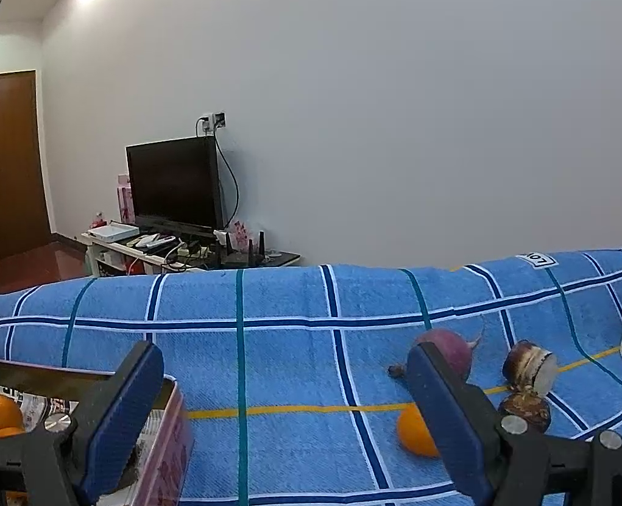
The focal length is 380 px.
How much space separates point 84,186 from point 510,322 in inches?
132.50

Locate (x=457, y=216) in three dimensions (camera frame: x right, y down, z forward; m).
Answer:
(0.505, -0.122, 1.214)

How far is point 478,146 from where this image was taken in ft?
3.636

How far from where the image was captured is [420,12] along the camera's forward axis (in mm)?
1063

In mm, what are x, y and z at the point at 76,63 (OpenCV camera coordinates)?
(-2046, -1681, 2520)

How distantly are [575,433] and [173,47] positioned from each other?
2.247 meters

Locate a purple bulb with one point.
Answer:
(448, 347)

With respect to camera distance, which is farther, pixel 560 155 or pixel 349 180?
pixel 349 180

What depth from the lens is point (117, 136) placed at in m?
2.304

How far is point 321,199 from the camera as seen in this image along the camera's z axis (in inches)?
59.55

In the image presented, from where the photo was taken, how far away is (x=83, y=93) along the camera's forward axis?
250.8cm

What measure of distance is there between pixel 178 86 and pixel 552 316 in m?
2.045

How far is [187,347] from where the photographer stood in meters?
0.286

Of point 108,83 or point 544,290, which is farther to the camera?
point 108,83

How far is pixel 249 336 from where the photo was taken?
0.294 meters

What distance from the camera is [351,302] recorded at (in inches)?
12.41

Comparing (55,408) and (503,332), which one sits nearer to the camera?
(55,408)

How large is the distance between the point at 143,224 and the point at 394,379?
209.3 cm
